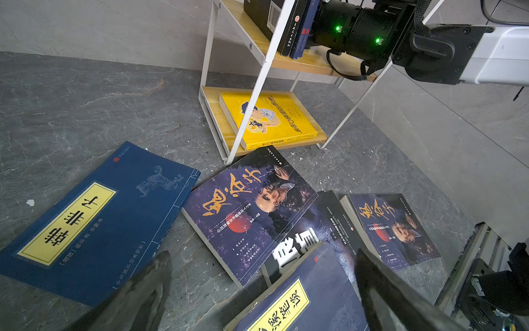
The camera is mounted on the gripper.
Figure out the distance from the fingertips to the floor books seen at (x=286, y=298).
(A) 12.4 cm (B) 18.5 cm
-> (B) 18.5 cm
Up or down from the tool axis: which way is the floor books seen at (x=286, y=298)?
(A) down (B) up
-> (A) down
